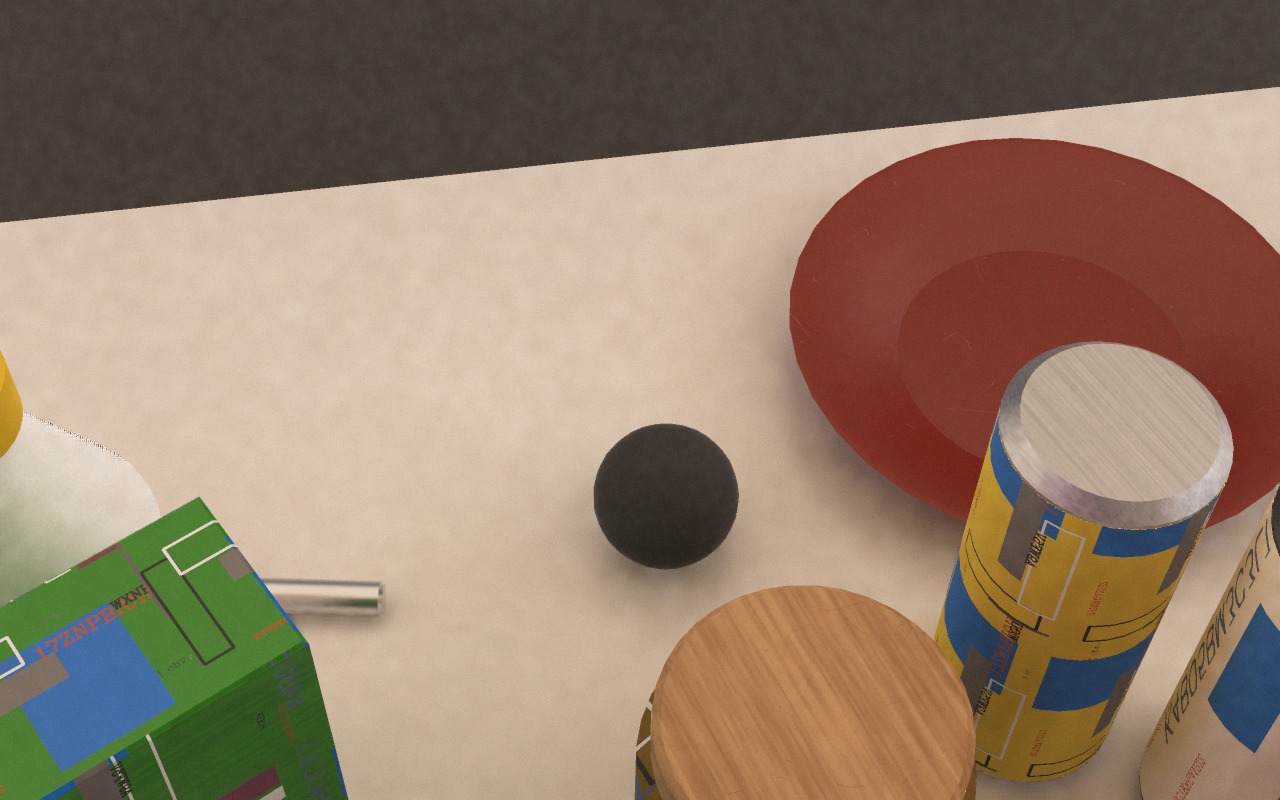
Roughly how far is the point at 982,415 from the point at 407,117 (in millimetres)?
596

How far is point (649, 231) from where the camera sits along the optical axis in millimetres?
627

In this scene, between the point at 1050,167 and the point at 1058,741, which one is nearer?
the point at 1058,741

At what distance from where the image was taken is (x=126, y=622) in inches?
12.67

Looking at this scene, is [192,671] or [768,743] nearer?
[192,671]

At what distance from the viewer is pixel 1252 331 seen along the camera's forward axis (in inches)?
23.06

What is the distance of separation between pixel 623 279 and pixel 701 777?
0.818ft

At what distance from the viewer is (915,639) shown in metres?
0.420

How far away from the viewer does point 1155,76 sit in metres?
1.166

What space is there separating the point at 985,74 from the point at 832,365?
0.622 metres

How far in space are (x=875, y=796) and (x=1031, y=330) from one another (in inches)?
9.53

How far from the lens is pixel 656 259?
0.619 meters

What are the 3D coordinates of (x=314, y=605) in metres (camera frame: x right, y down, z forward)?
(-0.094, 0.059, 0.524)

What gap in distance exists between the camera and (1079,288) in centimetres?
60.9

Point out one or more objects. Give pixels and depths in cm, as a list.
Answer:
- can (1077,547): 40.7 cm
- ball (666,496): 51.1 cm

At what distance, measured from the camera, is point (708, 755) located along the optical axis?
1.315 feet

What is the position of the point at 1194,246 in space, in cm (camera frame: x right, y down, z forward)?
(18.6, -5.2, 60.7)

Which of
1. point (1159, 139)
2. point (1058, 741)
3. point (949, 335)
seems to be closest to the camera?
point (1058, 741)
